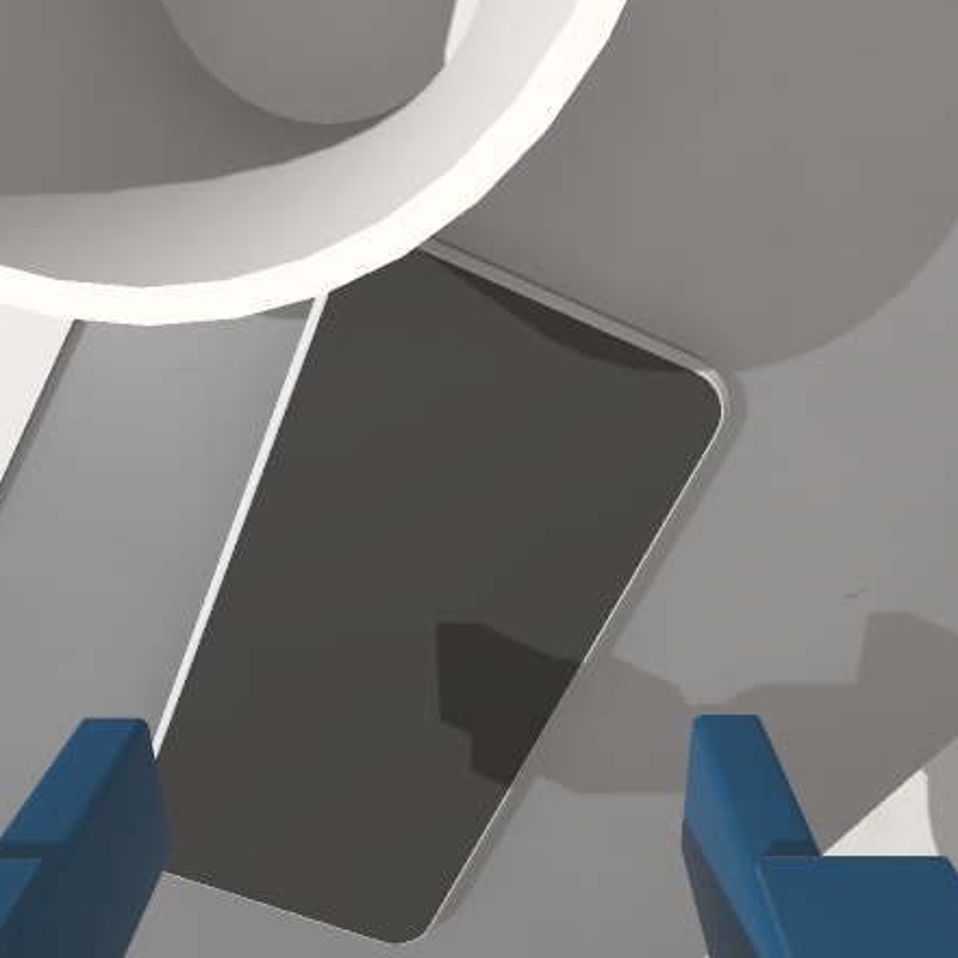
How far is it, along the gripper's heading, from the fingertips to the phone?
5.3 cm.
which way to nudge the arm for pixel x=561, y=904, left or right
Right.
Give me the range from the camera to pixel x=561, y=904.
19.8 cm.
